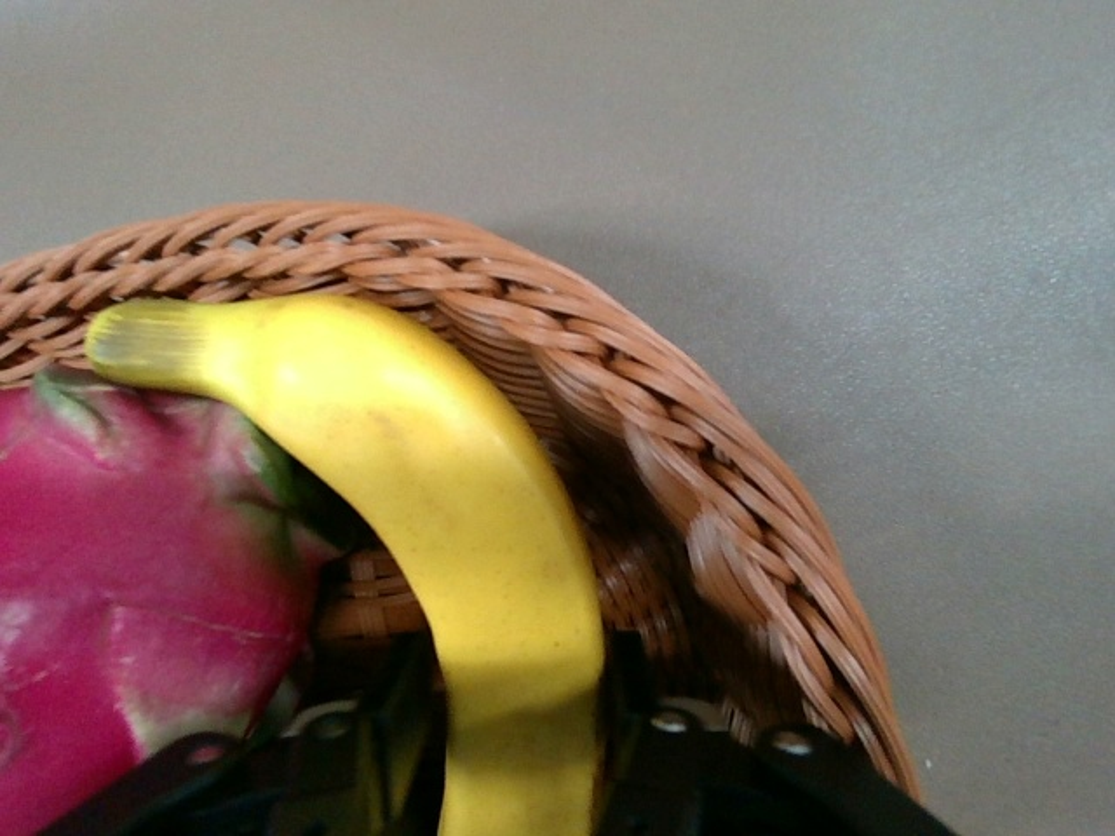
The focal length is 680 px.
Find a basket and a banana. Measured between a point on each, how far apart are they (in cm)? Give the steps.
Basket: at (715, 549), depth ≈ 12.3 cm
Banana: at (345, 382), depth ≈ 12.4 cm
Difference across the image ≈ 7.5 cm
Depth difference = 12.4 - 12.3 = 0.1 cm
Straight-line distance = √(difference across the image² + depth difference²) = √(7.5² + 0.1²) = 7.5 cm
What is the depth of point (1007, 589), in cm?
16.6
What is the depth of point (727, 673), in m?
0.147
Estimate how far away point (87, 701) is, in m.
0.117
